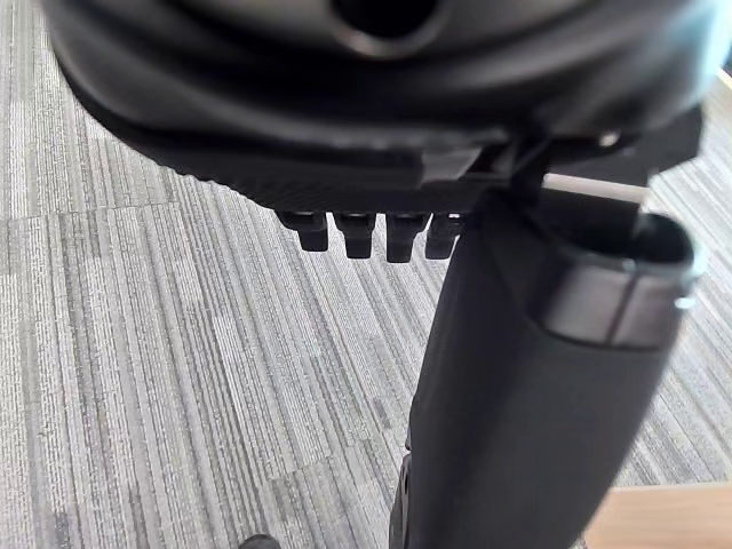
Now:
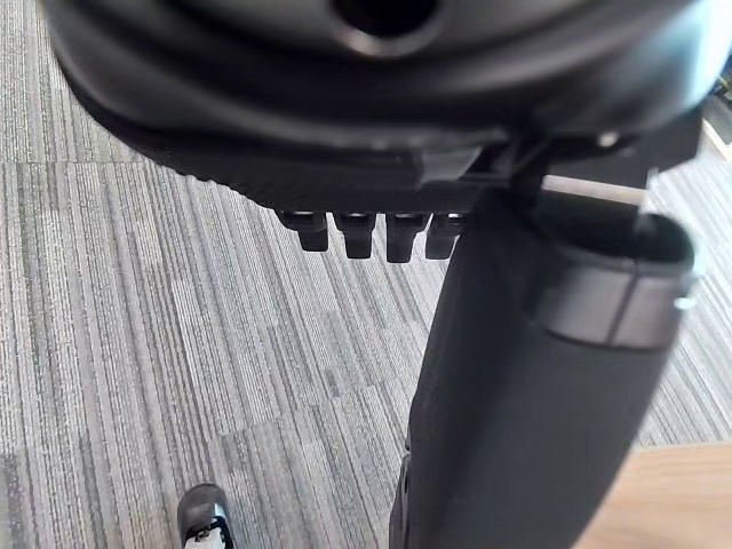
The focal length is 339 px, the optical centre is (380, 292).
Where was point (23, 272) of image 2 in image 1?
[69, 322]
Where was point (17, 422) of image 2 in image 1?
[67, 478]
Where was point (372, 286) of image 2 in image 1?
[414, 305]
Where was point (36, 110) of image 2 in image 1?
[74, 161]
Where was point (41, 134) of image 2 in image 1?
[81, 183]
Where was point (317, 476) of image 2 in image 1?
[375, 520]
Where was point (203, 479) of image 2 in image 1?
[255, 530]
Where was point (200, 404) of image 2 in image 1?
[248, 446]
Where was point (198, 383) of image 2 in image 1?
[244, 424]
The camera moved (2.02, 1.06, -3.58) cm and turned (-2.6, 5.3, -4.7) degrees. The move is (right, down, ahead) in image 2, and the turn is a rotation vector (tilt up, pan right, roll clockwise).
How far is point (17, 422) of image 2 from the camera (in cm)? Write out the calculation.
Match in image 1: (67, 478)
Lens distortion: too large to triangulate
Depth by eye ~ 39.5 cm
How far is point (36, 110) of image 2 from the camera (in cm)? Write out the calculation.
Match in image 1: (74, 161)
Lens distortion: too large to triangulate
Depth by eye ~ 53.8 cm
